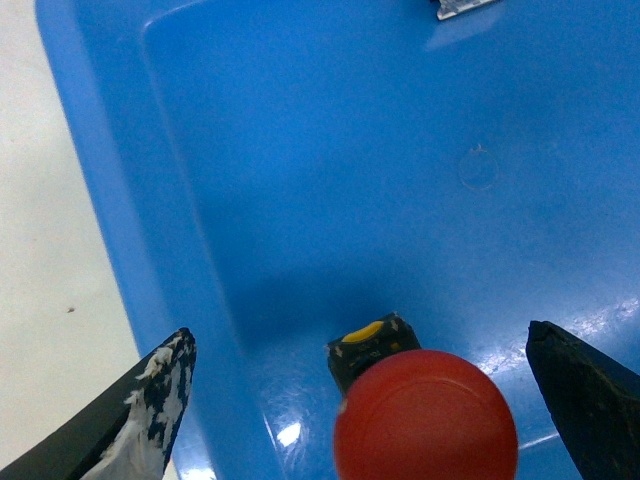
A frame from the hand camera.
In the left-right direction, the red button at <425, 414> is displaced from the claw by 0.9 cm to the right.
